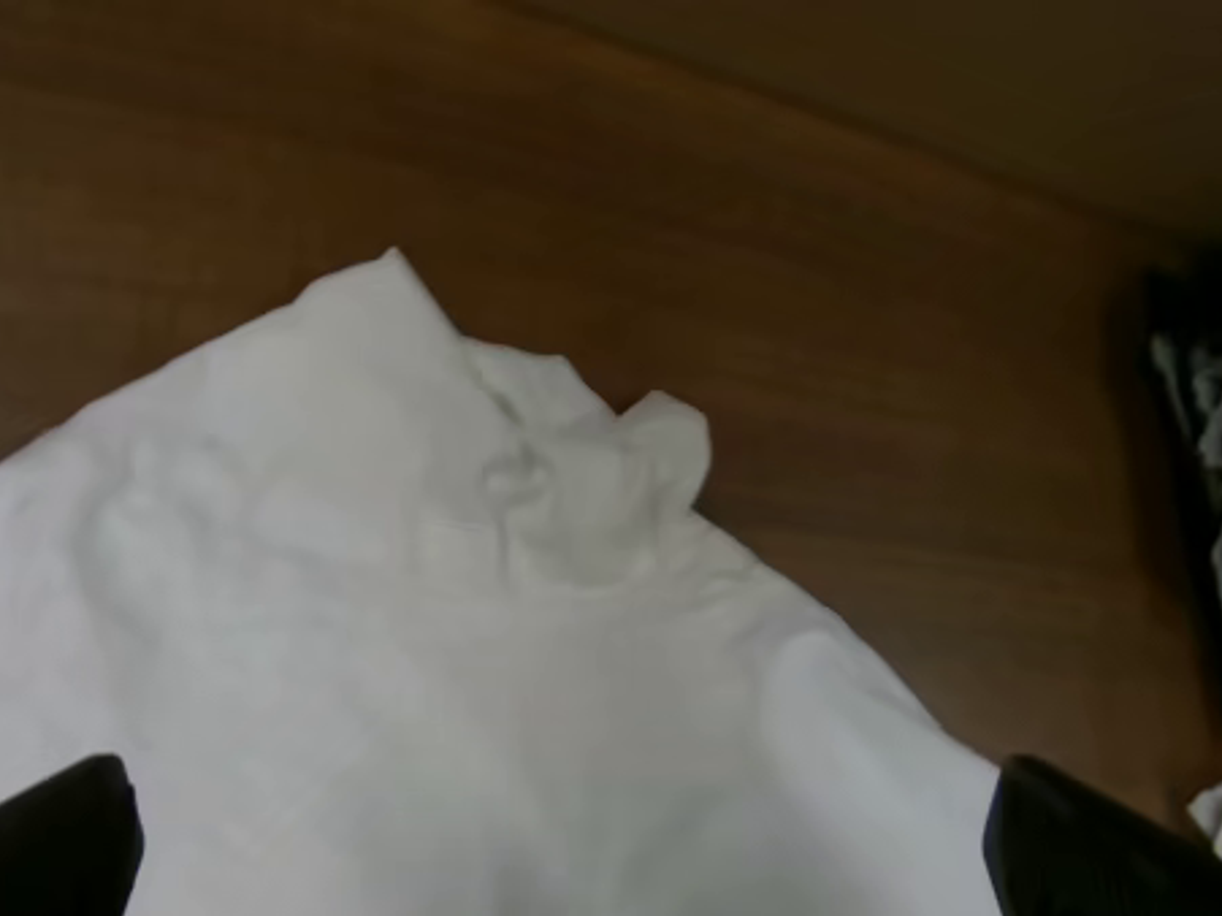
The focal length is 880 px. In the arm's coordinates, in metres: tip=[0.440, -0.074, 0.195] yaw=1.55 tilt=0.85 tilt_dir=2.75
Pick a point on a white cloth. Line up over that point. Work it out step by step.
White cloth: pixel (518, 746)
Going straight down, the gripper lands at: (308, 784)
Error right in the picture ≈ 0.070 m
Error up in the picture ≈ 0.014 m
Picture right, in the arm's axes = (cos(yaw), sin(yaw)) = (cos(1.55), sin(1.55)) = (0.021, 1.000)
Picture up, in the arm's axes = (-sin(yaw), cos(yaw)) = (-1.000, 0.021)
Move = error right * picture right + error up * picture up = 0.070 * (0.021, 1.000) + 0.014 * (-1.000, 0.021) = (-0.013, 0.070) m
Goal = tip + move = (0.440, -0.074) + (-0.013, 0.070) = (0.427, -0.004) m
Distance to move = sqrt((-0.013)^2 + 0.070^2) = 0.071 m
Lined up before moving (within 0.02 m)? 0.071 >= 0.02, so no
